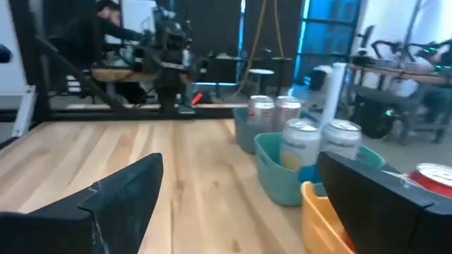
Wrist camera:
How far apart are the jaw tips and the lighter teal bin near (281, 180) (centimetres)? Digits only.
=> 26.9
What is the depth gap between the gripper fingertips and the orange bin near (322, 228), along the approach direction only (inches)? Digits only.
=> 3.9
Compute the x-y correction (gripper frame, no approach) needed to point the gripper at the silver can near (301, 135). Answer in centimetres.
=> 11.6 to the right, 9.0 down
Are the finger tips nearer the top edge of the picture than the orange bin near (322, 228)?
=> yes
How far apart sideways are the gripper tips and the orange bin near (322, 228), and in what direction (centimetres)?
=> 9.6 to the right
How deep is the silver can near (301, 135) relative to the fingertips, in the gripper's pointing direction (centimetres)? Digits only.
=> 25.2
